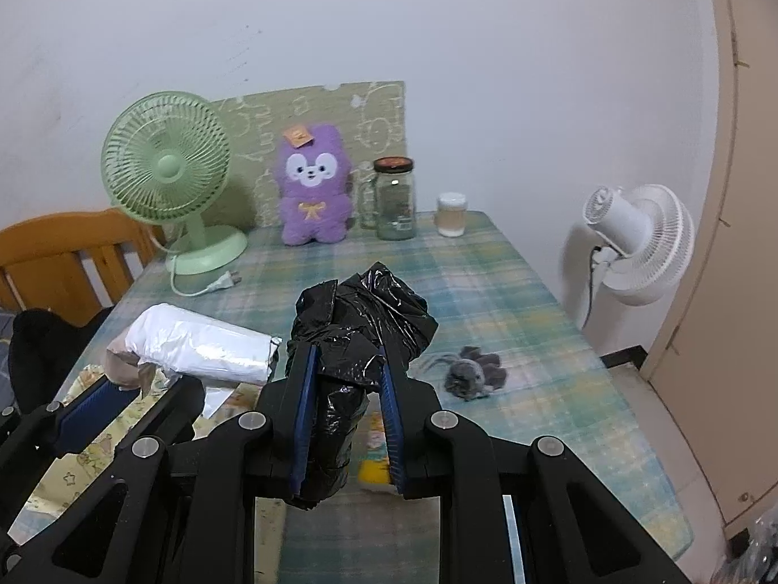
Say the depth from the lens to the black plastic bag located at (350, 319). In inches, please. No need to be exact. Around 5 in
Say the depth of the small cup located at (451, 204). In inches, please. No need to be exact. Around 24 in
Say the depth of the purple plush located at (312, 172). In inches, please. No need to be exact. Around 24 in
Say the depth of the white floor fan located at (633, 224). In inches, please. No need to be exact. Around 21 in
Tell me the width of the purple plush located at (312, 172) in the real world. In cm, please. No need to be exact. Around 12 cm
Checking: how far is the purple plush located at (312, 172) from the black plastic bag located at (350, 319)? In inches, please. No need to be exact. Around 20 in
